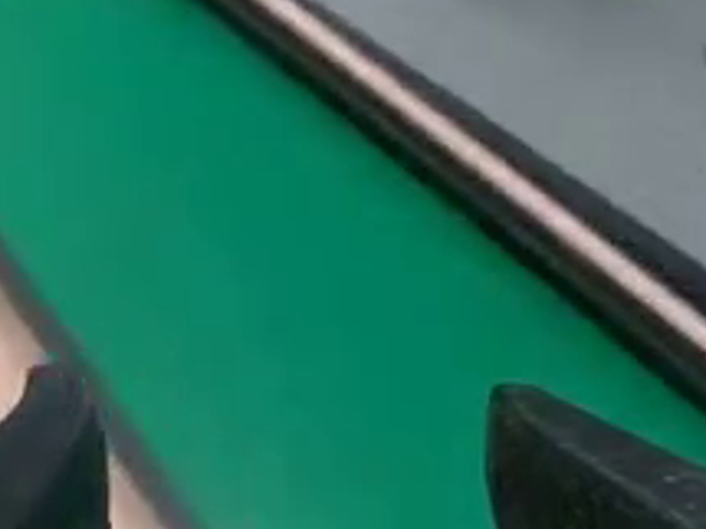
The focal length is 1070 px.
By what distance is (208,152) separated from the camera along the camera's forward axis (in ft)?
2.133

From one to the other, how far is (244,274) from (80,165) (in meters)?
0.129

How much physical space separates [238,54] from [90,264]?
0.183 metres

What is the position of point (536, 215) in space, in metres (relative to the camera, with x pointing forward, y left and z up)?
(0.621, -0.101, 0.028)

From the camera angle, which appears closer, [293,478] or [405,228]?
[293,478]

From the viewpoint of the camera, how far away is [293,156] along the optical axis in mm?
654

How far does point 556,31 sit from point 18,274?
176.0cm

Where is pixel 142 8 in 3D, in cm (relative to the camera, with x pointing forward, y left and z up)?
(71.4, 14.4, 17.5)

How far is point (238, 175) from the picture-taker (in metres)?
0.642

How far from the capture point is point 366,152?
65.7 centimetres

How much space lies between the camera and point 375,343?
1.923 feet

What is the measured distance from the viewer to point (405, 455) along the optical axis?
0.553 meters

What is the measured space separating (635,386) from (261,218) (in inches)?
8.80

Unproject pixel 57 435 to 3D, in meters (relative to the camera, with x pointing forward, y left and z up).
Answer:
(0.088, 0.025, -0.014)

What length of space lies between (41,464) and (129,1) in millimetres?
679

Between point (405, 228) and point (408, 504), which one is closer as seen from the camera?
point (408, 504)

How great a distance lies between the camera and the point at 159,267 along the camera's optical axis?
60.3 cm

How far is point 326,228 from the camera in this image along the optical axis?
626mm

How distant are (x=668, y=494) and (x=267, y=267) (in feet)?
1.743

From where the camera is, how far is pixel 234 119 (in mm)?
666
